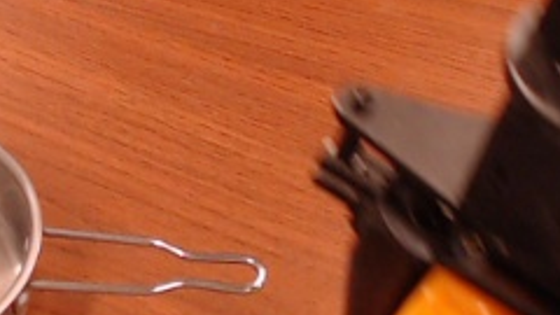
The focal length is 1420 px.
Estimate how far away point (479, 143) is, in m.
0.319
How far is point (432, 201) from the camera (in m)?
0.329
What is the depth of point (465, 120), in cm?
32.3
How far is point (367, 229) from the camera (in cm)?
32.6
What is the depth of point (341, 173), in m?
0.336
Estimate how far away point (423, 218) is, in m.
0.326
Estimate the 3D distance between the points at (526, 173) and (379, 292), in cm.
5.9
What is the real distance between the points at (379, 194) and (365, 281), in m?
0.025
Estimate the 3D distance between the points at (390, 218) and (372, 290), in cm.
2.4
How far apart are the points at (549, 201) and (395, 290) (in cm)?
5.8
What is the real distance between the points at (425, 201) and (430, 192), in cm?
0.3
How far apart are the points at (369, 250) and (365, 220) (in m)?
0.009
